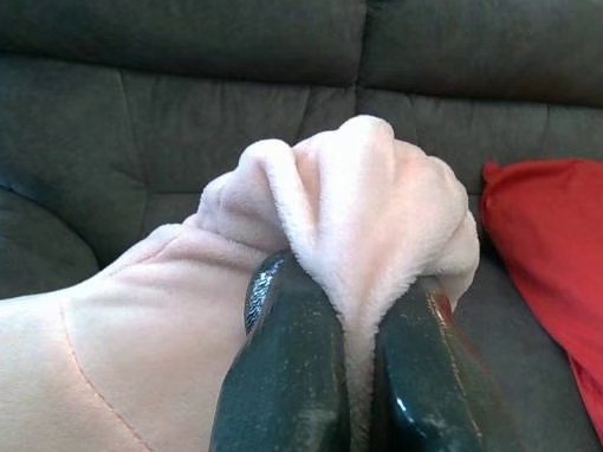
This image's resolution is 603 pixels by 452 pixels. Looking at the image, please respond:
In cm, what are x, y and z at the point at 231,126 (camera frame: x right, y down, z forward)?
(-12.0, -16.9, 81.1)

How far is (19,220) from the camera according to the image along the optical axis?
2.222ft

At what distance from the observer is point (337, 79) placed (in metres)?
0.880

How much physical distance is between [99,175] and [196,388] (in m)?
0.712

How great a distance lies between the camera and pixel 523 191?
0.931m

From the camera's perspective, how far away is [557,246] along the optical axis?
0.812m

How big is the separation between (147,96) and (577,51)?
0.827 metres

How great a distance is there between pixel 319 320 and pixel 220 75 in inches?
31.44

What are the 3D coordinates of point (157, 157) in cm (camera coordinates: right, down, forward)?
(-23.3, -11.0, 77.2)

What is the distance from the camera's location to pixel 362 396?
66mm

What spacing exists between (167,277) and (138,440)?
0.129 ft

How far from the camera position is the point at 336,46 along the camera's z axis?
84.3 cm

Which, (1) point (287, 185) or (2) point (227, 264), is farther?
(2) point (227, 264)

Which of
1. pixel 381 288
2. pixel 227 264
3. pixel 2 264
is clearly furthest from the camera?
pixel 2 264

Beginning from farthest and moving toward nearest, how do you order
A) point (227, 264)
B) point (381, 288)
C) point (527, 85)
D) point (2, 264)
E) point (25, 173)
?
point (527, 85), point (25, 173), point (2, 264), point (227, 264), point (381, 288)

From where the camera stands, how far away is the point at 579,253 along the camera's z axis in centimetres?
78.9

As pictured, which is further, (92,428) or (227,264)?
(227,264)

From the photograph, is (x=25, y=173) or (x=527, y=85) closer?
(x=25, y=173)

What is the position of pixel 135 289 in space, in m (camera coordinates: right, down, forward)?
(-0.042, 0.016, 0.120)

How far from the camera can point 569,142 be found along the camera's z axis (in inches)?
39.77

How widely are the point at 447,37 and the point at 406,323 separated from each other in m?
0.928

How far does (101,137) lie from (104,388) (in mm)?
712

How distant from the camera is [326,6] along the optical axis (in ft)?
2.676
